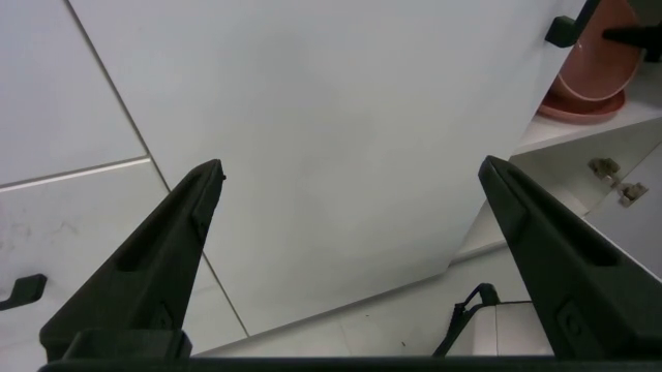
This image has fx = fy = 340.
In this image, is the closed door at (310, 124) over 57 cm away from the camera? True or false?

False.

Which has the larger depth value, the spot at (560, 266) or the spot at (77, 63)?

The spot at (77, 63).

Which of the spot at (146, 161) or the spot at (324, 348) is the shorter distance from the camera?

The spot at (146, 161).

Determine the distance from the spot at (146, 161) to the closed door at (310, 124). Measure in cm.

Approx. 11.3 cm.

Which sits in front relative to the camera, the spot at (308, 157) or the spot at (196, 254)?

The spot at (196, 254).

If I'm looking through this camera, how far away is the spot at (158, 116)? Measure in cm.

Approx. 20.1 cm.

